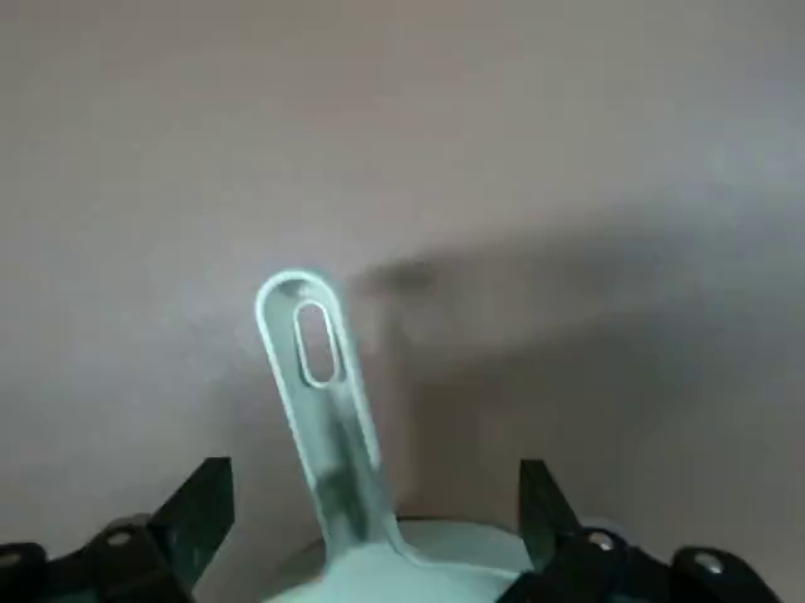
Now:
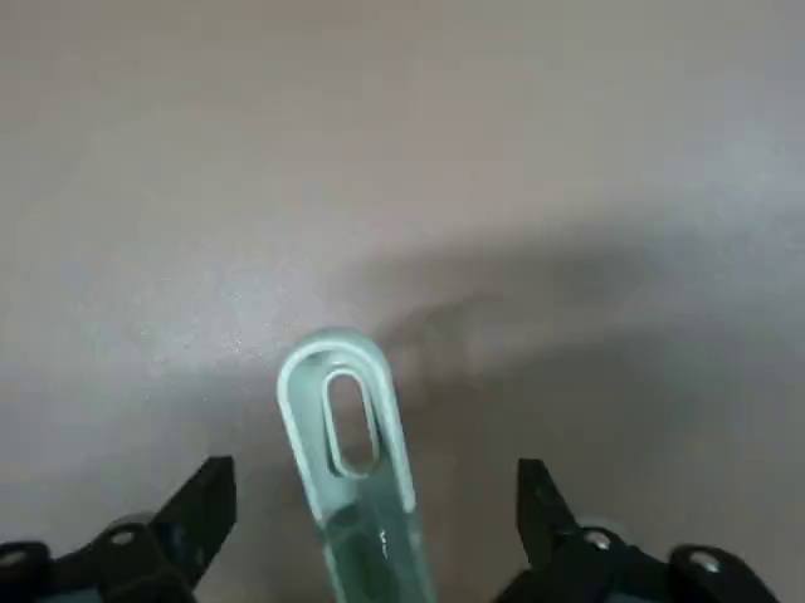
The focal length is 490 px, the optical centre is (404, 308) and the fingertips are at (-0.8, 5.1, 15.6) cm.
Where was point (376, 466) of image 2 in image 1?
[337, 379]
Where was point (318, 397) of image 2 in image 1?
[290, 321]
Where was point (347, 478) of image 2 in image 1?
[316, 388]
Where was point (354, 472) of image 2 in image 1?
[320, 382]
